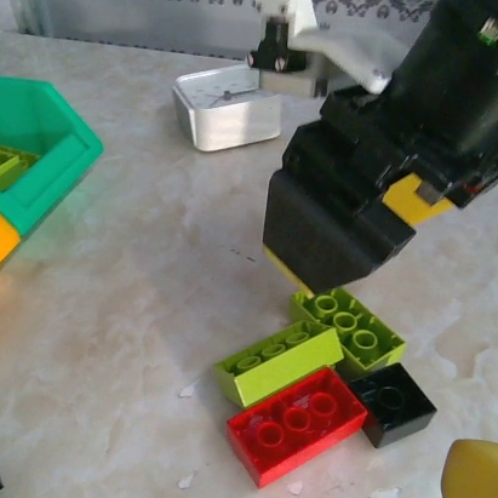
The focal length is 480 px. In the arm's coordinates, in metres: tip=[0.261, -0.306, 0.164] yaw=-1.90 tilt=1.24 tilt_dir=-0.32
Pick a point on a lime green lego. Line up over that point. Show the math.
Lime green lego: pixel (273, 364)
Where the gripper would land: below the image
Offset right in the image ≈ 0.031 m
Offset up in the image ≈ 0.105 m
Image right, in the arm's axes = (cos(yaw), sin(yaw)) = (cos(-1.90), sin(-1.90)) = (-0.323, -0.946)
Image up, in the arm's axes = (-sin(yaw), cos(yaw)) = (0.946, -0.323)
Move = offset right * image right + offset up * image up = 0.031 * (-0.323, -0.946) + 0.105 * (0.946, -0.323) = (0.089, -0.063) m
Target = tip + move = (0.261, -0.306) + (0.089, -0.063) = (0.350, -0.369) m
Distance to move = sqrt(0.089^2 + (-0.063)^2) = 0.109 m
Lined up to begin with (within 0.02 m)? 0.109 >= 0.02, so no
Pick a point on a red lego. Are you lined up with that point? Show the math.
Red lego: pixel (278, 435)
Where the gripper would land: below the image
Offset right in the image ≈ 0.031 m
Offset up in the image ≈ 0.073 m
Image right, in the arm's axes = (cos(yaw), sin(yaw)) = (cos(-1.90), sin(-1.90)) = (-0.323, -0.946)
Image up, in the arm's axes = (-sin(yaw), cos(yaw)) = (0.946, -0.323)
Move = offset right * image right + offset up * image up = 0.031 * (-0.323, -0.946) + 0.073 * (0.946, -0.323) = (0.059, -0.053) m
Target = tip + move = (0.261, -0.306) + (0.059, -0.053) = (0.320, -0.359) m
Distance to move = sqrt(0.059^2 + (-0.053)^2) = 0.079 m
Lined up (within 0.02 m)? 0.079 >= 0.02, so no
